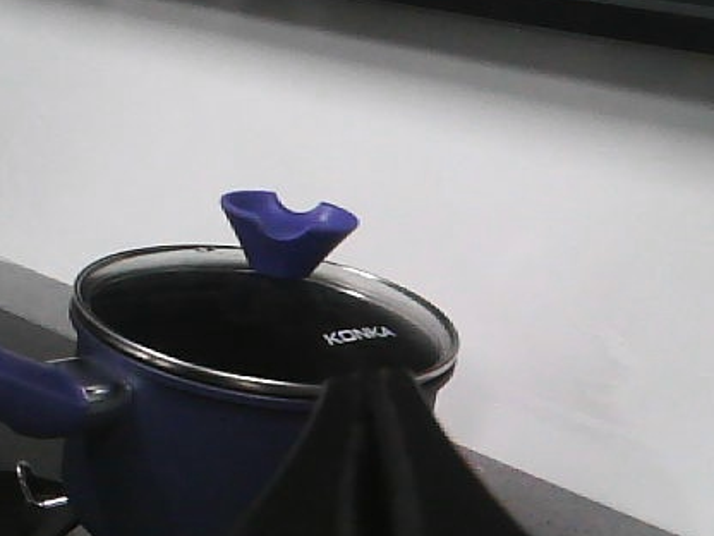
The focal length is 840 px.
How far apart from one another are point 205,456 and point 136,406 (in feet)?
0.10

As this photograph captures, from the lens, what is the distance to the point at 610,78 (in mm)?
544

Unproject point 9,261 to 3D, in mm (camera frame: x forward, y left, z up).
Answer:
(820, 333, 6)

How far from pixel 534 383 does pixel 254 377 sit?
0.34m

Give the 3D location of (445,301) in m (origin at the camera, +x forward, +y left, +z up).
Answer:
(0.620, -0.065, -0.024)

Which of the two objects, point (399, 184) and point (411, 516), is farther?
point (399, 184)

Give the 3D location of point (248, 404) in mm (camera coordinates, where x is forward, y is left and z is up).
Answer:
(299, 38, -47)

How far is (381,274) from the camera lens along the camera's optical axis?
643 millimetres

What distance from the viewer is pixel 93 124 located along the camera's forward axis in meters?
0.76

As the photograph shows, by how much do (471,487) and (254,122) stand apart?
623 millimetres

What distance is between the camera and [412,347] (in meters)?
0.35

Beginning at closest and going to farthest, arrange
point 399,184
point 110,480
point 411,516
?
point 411,516, point 110,480, point 399,184

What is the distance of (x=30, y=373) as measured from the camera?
0.29 meters

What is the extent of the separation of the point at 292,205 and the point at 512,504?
0.907 ft

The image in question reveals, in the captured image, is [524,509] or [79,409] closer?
[79,409]

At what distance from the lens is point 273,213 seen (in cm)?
37.0

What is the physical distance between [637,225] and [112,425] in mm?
370

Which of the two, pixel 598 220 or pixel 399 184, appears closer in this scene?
pixel 598 220

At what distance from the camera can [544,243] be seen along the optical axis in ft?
1.90

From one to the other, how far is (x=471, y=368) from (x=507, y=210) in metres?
0.12

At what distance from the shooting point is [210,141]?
705 mm

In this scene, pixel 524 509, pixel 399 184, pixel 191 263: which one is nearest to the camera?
pixel 191 263

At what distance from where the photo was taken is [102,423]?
306 mm
